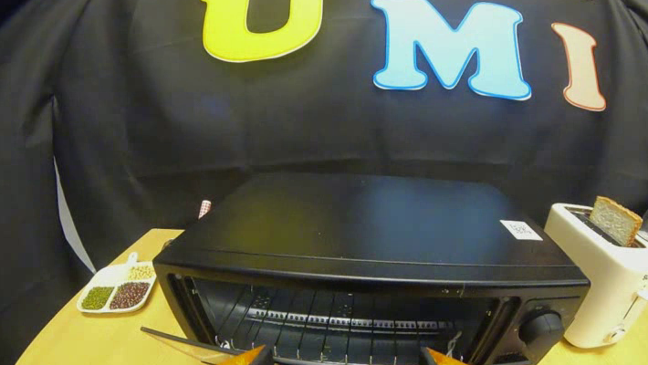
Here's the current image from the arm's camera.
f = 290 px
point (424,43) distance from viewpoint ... 52.5 centimetres
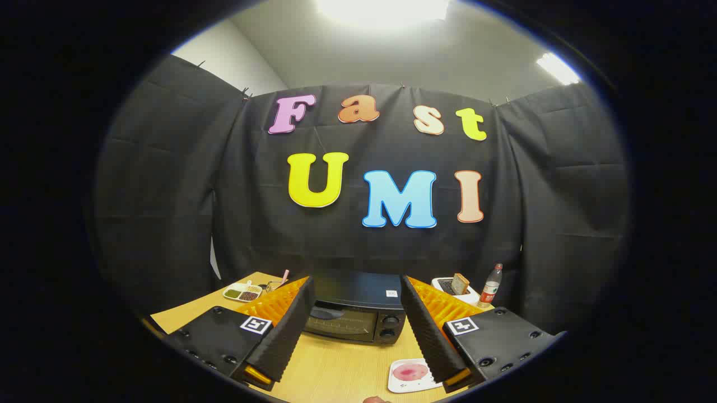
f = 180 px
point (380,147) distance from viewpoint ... 85.7 centimetres
